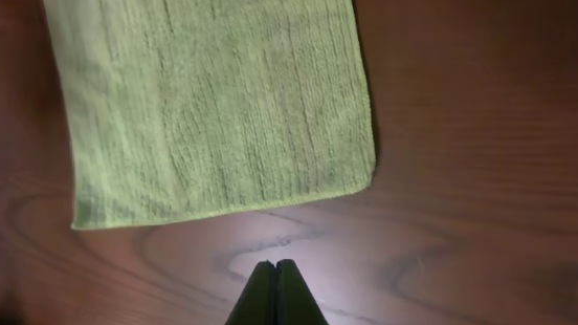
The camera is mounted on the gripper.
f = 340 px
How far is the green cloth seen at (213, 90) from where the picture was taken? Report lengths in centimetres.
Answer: 28.1 cm.
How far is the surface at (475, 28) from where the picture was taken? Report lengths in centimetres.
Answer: 21.3 cm.
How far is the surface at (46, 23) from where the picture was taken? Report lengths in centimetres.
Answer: 34.1 cm.
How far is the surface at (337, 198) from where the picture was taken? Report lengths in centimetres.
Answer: 25.4 cm.
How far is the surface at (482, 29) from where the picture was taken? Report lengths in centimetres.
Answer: 21.2 cm.
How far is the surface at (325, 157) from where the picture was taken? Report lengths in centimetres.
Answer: 25.4 cm.
